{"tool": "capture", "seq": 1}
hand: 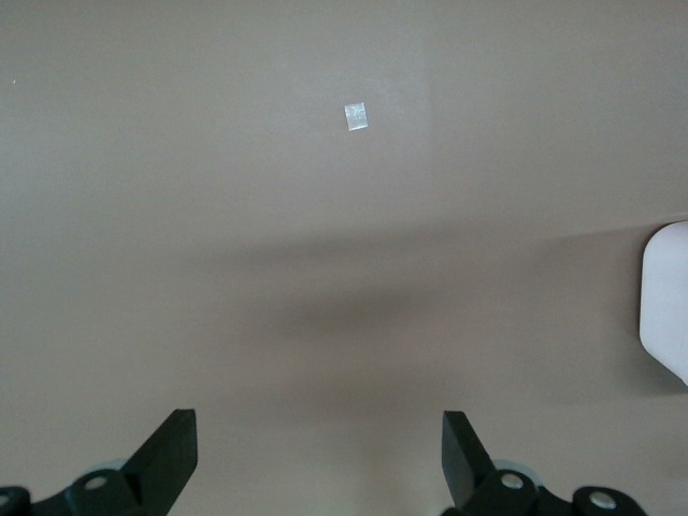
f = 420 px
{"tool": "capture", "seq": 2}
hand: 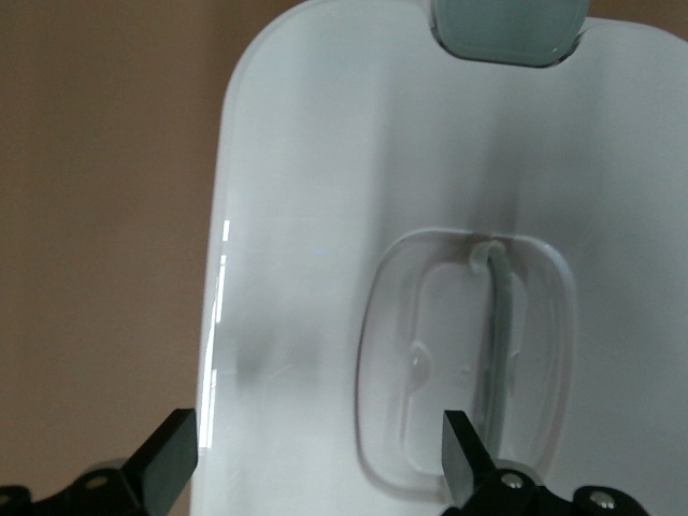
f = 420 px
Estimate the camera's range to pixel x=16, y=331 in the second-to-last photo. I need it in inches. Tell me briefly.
23.0 inches, roughly.
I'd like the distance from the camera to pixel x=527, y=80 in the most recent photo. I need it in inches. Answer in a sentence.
That's 7.5 inches.
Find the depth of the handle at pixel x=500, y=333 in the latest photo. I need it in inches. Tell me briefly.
Maybe 7.7 inches.
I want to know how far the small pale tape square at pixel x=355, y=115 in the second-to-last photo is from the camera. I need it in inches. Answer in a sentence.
Its depth is about 20.0 inches.
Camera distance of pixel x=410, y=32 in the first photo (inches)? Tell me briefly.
19.1 inches or so.
